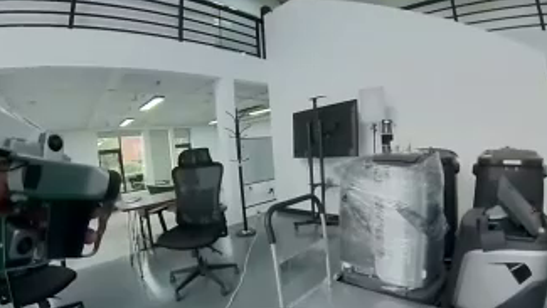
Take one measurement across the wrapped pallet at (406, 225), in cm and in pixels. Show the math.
Physical size ≈ 71.2 cm
Endpoints: (340, 225), (446, 225)
Size in the image = 446 - 340 = 106 px
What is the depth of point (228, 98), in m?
3.822
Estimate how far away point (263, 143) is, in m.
4.919
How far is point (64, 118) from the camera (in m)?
4.654
